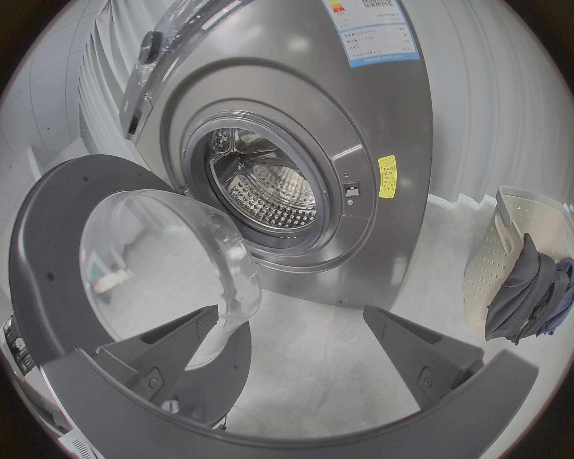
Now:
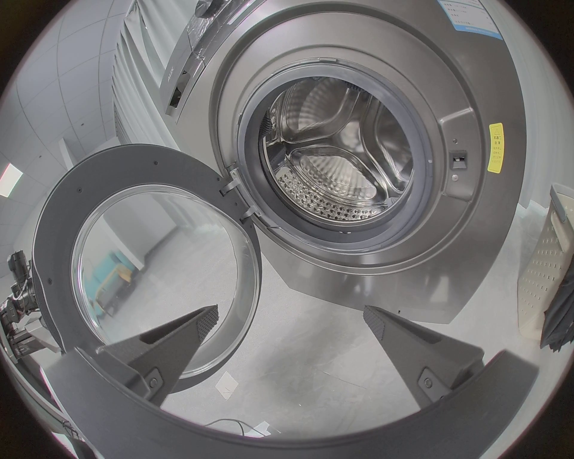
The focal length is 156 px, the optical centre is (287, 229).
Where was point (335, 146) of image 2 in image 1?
[280, 159]
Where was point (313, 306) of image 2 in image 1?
[272, 298]
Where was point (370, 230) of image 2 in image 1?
[300, 237]
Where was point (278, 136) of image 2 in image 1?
[231, 147]
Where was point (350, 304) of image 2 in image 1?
[302, 296]
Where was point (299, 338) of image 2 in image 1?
[261, 327]
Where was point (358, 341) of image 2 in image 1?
[310, 328]
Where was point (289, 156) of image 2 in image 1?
[242, 165]
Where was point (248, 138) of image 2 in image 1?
[193, 166]
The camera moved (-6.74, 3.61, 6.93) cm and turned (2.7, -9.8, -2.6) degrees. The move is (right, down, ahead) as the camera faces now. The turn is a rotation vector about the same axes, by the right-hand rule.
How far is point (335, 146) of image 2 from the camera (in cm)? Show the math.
Match in image 1: (280, 159)
Lens distortion: too large to triangulate
Depth: about 43.4 cm
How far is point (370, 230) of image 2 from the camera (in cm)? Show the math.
Match in image 1: (300, 237)
Lens distortion: too large to triangulate
Depth: about 26.6 cm
